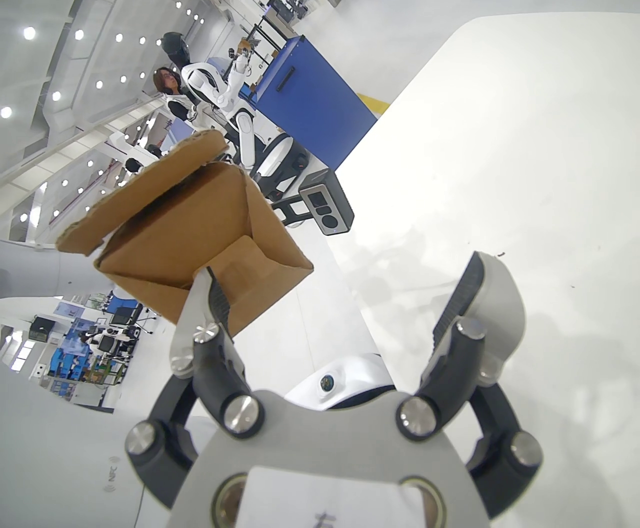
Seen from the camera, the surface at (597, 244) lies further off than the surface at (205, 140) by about 0.14 meters.
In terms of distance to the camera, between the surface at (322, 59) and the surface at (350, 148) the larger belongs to the surface at (350, 148).
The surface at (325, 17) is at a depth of 4.43 meters.
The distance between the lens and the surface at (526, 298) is 0.26 meters.
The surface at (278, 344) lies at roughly 1.72 meters from the camera.
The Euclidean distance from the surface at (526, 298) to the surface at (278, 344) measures 1.68 meters.
